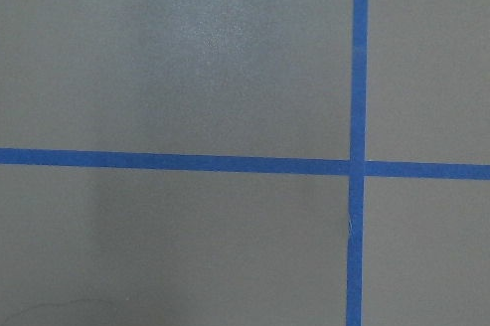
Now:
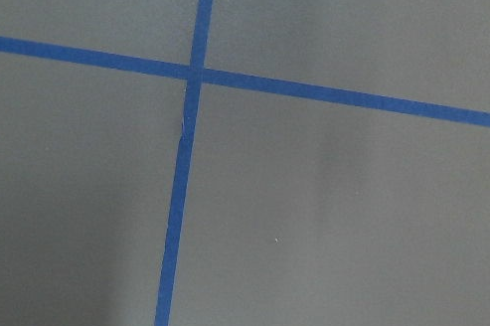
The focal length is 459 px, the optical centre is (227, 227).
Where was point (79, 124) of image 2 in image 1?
[240, 236]
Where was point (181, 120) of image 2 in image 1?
[347, 219]
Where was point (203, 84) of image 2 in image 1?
[366, 178]
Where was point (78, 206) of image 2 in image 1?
[248, 324]
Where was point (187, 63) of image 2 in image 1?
[347, 158]
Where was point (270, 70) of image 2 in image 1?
[435, 154]
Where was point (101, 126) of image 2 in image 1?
[264, 235]
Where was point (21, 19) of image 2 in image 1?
[170, 132]
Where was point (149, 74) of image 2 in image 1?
[309, 173]
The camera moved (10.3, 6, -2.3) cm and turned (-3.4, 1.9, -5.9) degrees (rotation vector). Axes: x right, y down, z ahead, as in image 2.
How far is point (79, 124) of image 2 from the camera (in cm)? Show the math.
In image 1: (240, 236)
Lens distortion: small
Without the rotation = (240, 236) rotated by (3.4, -1.9, 5.9) degrees = (225, 209)
Disparity in x = 225 - 79 = 146 px
Pixels from centre = 225 - 227 = -2 px
Depth = (focal length * move right - pixels from centre * move ahead) / disparity = (459 * 10.3 - (-2) * (-2.3)) / 146 = (4727.7 - 4.6) / 146 = 4723.1 / 146 = 32.4 cm
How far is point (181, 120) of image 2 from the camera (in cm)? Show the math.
In image 1: (347, 219)
Lens distortion: small
Without the rotation = (347, 219) rotated by (3.4, -1.9, 5.9) degrees = (333, 203)
Disparity in x = 333 - 181 = 152 px
Pixels from centre = 333 - 227 = 106 px
Depth = (focal length * move right - pixels from centre * move ahead) / disparity = (459 * 10.3 - 106 * (-2.3)) / 152 = (4727.7 - (-243.8)) / 152 = 4971.5 / 152 = 32.7 cm
